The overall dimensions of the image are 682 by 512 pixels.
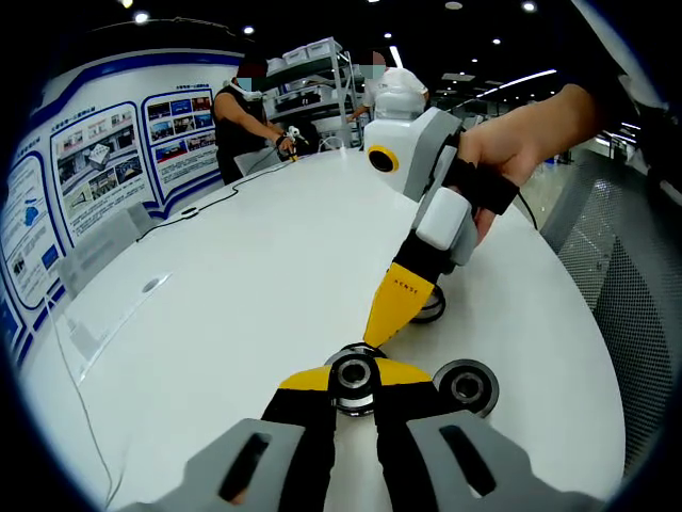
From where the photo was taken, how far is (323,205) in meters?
0.424

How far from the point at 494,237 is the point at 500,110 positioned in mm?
7545

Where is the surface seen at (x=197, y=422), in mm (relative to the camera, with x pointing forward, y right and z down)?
(104, -109, 117)

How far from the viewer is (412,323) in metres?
0.165

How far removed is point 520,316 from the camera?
0.144 metres

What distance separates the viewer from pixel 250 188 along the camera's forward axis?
2.479 ft

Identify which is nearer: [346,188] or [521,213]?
[521,213]

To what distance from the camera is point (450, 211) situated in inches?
4.29

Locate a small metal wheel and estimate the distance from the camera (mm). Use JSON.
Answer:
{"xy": [354, 374], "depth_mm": 123}

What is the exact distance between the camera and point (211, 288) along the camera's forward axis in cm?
24.5

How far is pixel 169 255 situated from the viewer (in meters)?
0.370

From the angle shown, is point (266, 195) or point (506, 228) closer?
point (506, 228)

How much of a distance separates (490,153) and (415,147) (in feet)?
0.193

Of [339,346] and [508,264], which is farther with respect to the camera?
[508,264]

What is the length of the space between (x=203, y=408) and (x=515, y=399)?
0.706 ft

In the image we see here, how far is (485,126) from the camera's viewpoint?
4.86 inches

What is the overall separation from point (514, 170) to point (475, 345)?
0.135m

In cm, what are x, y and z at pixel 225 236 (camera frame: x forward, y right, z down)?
(38.6, -23.6, -4.8)
